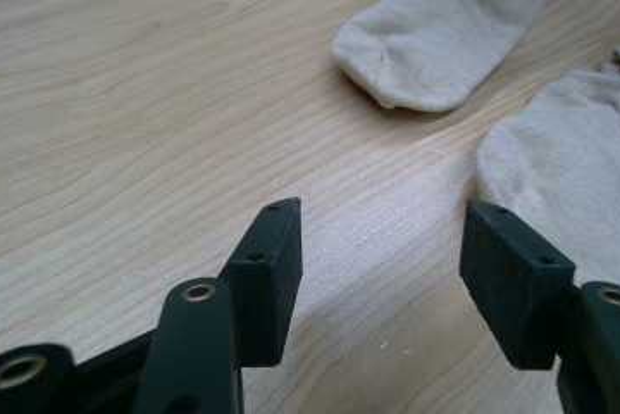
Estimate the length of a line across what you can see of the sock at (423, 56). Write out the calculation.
Physical size ≈ 9.1 cm
Opposite edges: (334, 56), (505, 56)
Apparent size = 505 - 334 = 171 px
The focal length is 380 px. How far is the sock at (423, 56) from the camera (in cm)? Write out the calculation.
Distance from the camera = focal length × physical size / apparent size = 380 × 9.1 / 171 = 20.2 cm
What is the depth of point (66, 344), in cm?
11.4
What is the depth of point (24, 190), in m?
0.15
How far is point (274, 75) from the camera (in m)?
0.19
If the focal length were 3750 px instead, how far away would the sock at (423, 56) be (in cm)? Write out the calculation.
Distance from the camera = focal length × physical size / apparent size = 3750 × 9.1 / 171 = 199.6 cm
